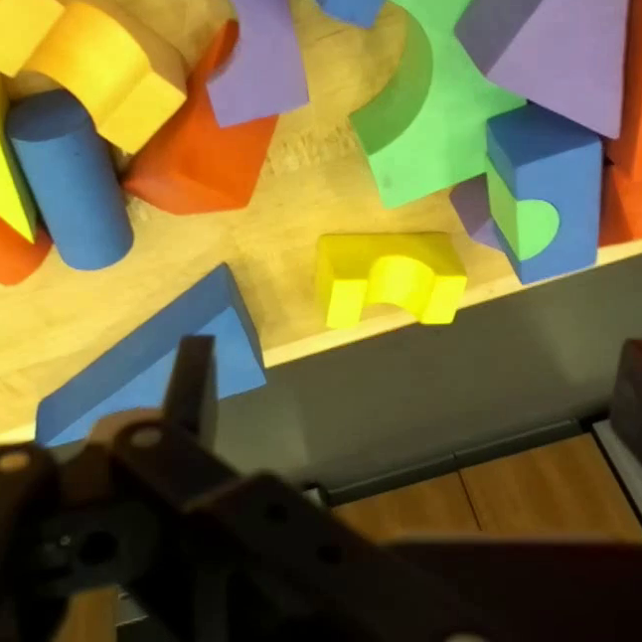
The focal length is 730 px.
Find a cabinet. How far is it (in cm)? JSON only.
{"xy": [552, 488], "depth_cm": 223.5}
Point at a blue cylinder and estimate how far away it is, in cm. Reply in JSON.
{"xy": [74, 190], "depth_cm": 30.4}
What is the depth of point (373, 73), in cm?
33.4
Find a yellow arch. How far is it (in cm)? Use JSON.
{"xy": [393, 268], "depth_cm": 40.2}
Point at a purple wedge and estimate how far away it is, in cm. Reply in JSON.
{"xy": [561, 57], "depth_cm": 26.6}
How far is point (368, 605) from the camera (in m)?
0.073
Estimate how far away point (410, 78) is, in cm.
32.2
